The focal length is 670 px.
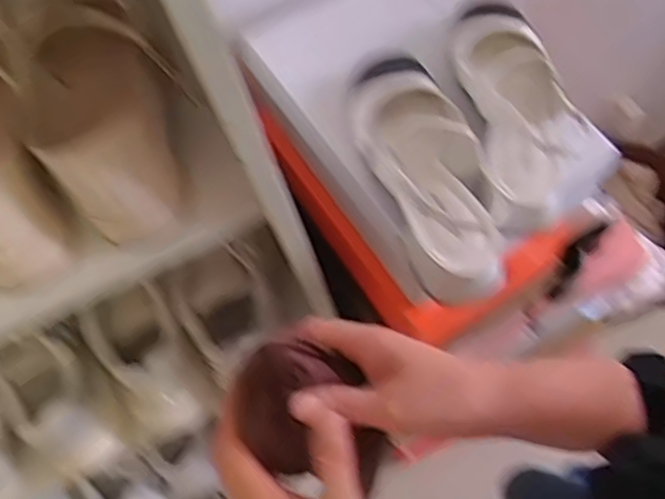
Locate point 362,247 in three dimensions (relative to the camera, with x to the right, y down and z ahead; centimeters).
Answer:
(3.1, -0.2, 64.8)

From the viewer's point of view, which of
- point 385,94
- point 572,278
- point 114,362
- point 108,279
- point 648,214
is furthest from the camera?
point 648,214

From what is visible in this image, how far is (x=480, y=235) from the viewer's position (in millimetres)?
479

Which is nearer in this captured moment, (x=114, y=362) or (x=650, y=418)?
(x=650, y=418)

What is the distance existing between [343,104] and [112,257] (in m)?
0.25

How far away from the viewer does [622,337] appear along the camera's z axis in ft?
3.92

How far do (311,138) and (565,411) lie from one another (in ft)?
1.11

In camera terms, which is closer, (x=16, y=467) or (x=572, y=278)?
(x=16, y=467)

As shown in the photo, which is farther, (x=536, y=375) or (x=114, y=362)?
(x=114, y=362)

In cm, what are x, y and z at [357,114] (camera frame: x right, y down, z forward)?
(2.3, -11.6, 57.4)

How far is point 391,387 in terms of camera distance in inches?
14.87

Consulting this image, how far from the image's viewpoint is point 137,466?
0.92 metres

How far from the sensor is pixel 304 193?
0.69 m

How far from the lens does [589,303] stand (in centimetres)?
96.6

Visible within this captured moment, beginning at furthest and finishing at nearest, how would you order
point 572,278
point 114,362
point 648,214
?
point 648,214
point 572,278
point 114,362

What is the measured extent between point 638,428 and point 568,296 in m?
0.50

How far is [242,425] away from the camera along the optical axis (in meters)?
0.39

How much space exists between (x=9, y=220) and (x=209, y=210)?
0.357 ft

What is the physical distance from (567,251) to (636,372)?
385mm

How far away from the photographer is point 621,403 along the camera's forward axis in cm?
37.5

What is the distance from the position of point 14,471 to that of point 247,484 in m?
0.38

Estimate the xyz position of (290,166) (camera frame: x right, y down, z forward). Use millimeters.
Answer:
(-41, -86, 700)

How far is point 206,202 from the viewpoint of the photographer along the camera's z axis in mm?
425
